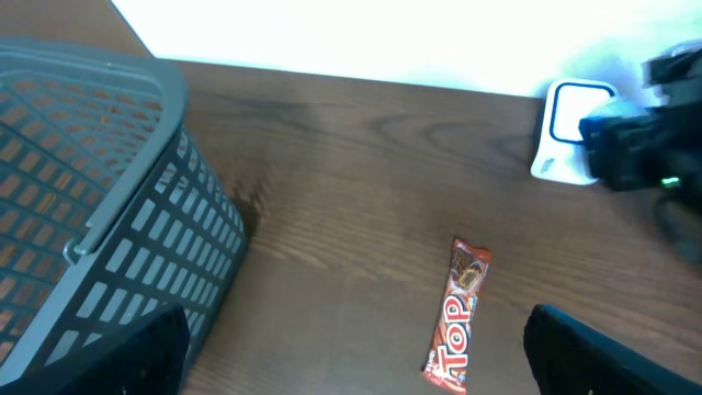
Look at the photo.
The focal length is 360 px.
> Can you confirm the orange-brown crispy chocolate bar lies to the right of the end effector?
Yes.
> Approach-axis distance from fingertips to the grey basket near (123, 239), please. Roughly is fine.
The approach depth from the fingertips to the grey basket is about 162 mm.
> By how much should the gripper move forward to bring its tips level with the orange-brown crispy chocolate bar? Roughly is fine.
Depth-wise, along the approach, the orange-brown crispy chocolate bar lies in front of the fingers by 224 mm.
> Please tell me how far I should go up or down in the gripper's frame to center on the orange-brown crispy chocolate bar. Roughly is fine.
The vertical component of the orange-brown crispy chocolate bar's offset from the gripper axis, in the wrist image, is 284 mm down.
